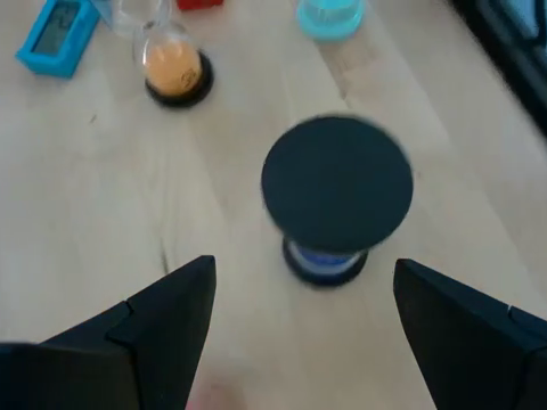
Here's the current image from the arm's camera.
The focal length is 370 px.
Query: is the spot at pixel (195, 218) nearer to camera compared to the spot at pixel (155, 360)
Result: no
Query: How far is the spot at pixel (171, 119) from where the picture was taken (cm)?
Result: 24.2
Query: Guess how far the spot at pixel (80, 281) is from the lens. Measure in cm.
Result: 21.6
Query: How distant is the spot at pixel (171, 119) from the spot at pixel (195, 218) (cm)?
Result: 7.1
